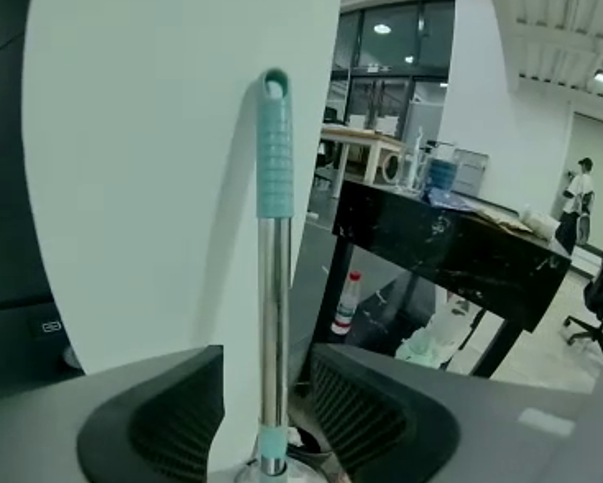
Q1. Work out how far pixel (408,84) is from the camera's viewpoint. Answer in a sentence.
A1. Measured from the camera, pixel (408,84) is 475.5 cm away.

Q2. Give the depth of pixel (69,262) relative to the camera. Answer in a sentence.
A2. In this image, the depth of pixel (69,262) is roughly 10.0 cm.

Q3. From the viewpoint of this shot, is pixel (247,20) under 7 cm away? Yes or no?
A3. No.

